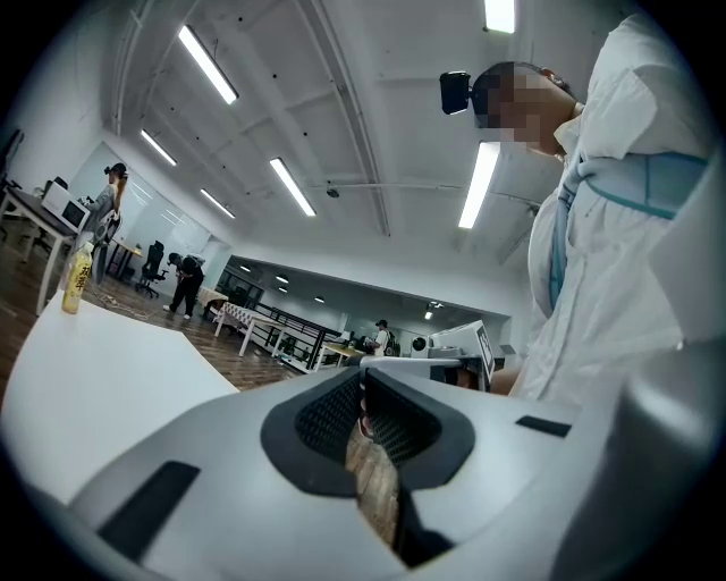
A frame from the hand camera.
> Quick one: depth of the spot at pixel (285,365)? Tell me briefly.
About 9.6 feet.
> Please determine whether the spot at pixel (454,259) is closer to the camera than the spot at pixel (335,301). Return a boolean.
True
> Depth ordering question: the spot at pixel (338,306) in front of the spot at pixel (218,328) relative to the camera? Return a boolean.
False
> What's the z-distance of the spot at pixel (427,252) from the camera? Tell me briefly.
Estimated at 10.5 feet.
